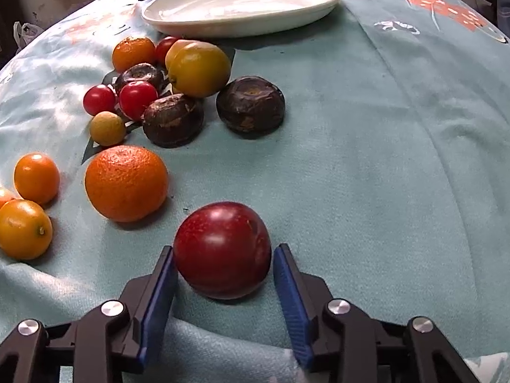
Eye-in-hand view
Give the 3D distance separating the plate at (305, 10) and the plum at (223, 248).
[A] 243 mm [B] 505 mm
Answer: [A] 243 mm
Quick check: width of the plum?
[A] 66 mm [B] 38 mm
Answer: [B] 38 mm
